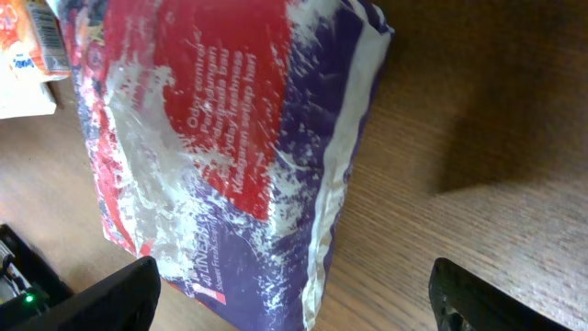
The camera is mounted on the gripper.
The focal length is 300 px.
How much should the end effector move right or left, up or down, and forward or back to get to the barcode at <48, 32>, in centimetres?

17.8 cm left, then 6.9 cm up, then 16.2 cm forward

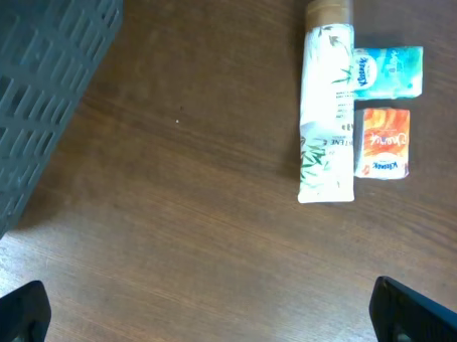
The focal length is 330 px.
How much should the end effector move right or left, up or down, and forward or back to get to the tube at <328, 86>, in centimetres?

11.8 cm right, then 1.4 cm up, then 27.0 cm forward

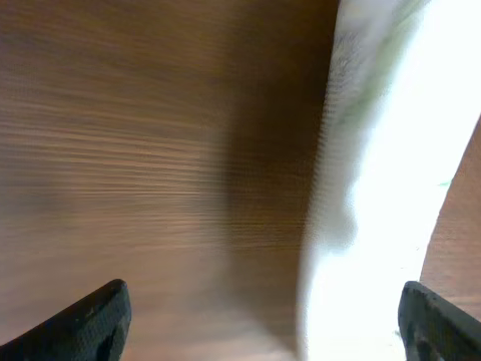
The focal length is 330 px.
How much should the end effector move right or left, up or down, and forward or back to get to the white tube at <418, 51>, in centimetres?

6.4 cm right, then 6.4 cm up, then 7.0 cm forward

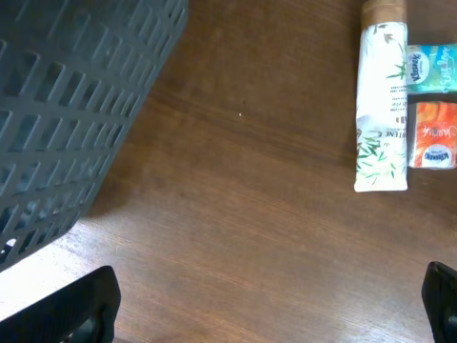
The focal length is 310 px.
How much should the end effector move right or left, up or down, and forward or back to get to the dark grey lattice basket at <68, 55>, in centimetres?

13.3 cm left, then 5.3 cm up, then 14.1 cm forward

